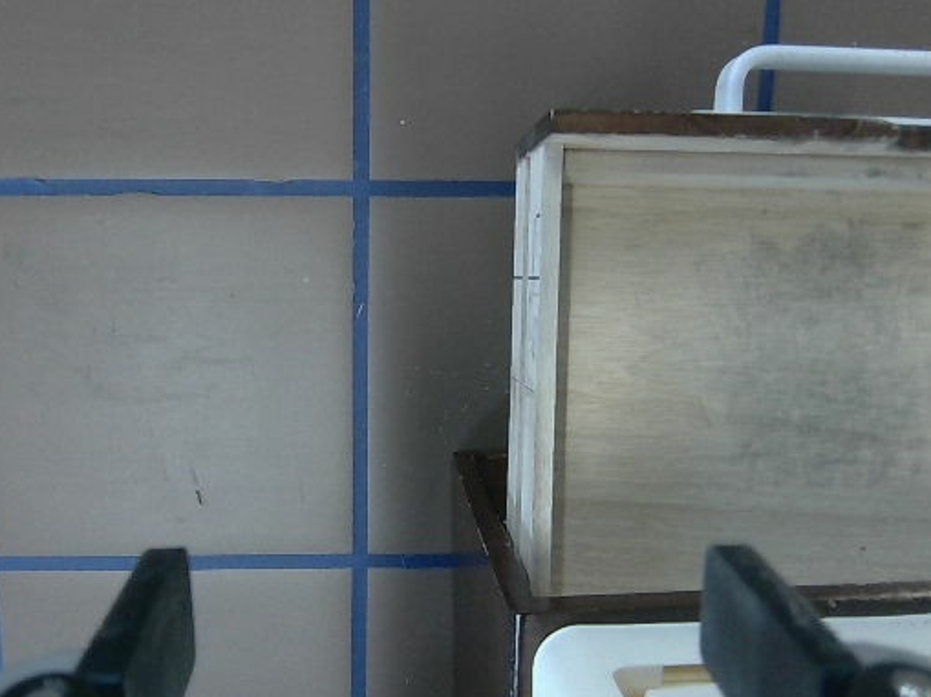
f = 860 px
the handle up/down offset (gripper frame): up by 11.7 cm
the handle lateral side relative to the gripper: right
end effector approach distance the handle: 23.6 cm
